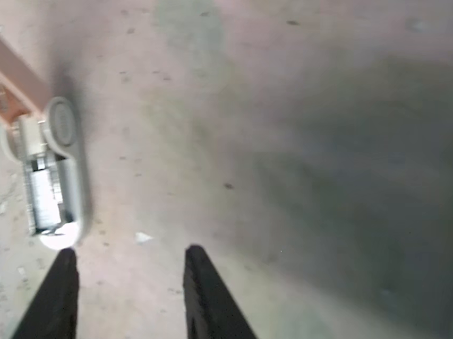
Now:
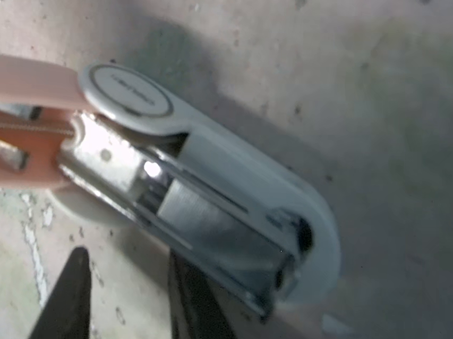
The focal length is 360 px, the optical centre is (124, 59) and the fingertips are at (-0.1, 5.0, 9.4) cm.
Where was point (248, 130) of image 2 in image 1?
[104, 141]
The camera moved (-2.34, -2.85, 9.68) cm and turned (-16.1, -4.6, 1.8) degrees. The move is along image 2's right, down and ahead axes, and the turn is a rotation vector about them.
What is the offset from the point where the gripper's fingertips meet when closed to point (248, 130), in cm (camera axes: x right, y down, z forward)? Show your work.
Same point in image 1: (104, 141)
Lens distortion: small
Without the rotation = (104, 141) rotated by (16.1, 4.6, -1.8) degrees = (134, 38)
Shift in x = 134 - 248 = -114 px
Pixels from centre = 134 - 124 = 10 px
Depth = (focal length * move right - pixels from centre * move ahead) / shift = (360 * (-2.34) - 10 * 9.68) / (-114) = (-842.4 - 96.8) / (-114) = -939.2 / (-114) = 8.2 cm
Right of the camera = (x - centre x) * depth / focal length = (248 - 124) * 8.2 / 360 = 2.8 cm
Down from the camera = (y - centre y) * depth / focal length = (130 - 59) * 8.2 / 360 = 1.6 cm
From the fingertips = (right, down, depth) - fingertips = (2.8, 1.6, 8.2) - (-0.1, 5.0, 9.4) = (2.9, -3.4, -1.2) cm
Between the fingers? no
